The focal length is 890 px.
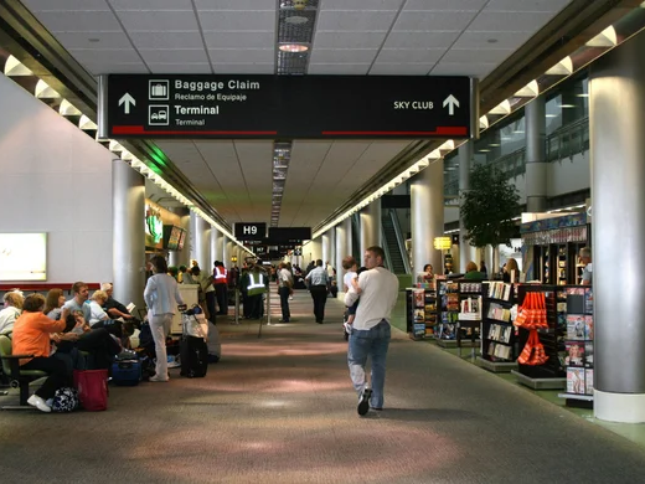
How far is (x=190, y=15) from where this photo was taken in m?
7.14

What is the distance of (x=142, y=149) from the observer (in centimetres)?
1390

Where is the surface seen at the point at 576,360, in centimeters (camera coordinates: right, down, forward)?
(265, 124, 934)

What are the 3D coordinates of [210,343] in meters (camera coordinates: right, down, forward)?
(-1.73, 1.56, 13.67)

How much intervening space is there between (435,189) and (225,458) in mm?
14272

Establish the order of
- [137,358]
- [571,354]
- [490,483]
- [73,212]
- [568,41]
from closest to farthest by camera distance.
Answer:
1. [490,483]
2. [568,41]
3. [571,354]
4. [137,358]
5. [73,212]

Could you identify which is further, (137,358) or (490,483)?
(137,358)

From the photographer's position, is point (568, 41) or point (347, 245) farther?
point (347, 245)

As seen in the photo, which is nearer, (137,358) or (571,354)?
(571,354)

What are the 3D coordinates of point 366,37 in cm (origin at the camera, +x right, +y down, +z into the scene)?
(39, -180, 786)

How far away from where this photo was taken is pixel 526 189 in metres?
32.8

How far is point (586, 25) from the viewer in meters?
7.34

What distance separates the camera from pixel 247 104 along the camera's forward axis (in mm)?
8902

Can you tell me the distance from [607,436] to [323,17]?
4283 mm

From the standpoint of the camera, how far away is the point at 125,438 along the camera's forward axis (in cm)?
759

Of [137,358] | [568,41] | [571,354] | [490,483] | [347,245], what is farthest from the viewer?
[347,245]

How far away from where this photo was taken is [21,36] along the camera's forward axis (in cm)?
742

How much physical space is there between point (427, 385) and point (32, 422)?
15.5ft

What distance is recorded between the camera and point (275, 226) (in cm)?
4253

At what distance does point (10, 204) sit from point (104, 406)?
10.8 meters

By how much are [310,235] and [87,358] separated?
2892 cm

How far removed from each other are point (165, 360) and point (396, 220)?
46220 mm

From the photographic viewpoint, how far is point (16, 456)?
687 cm
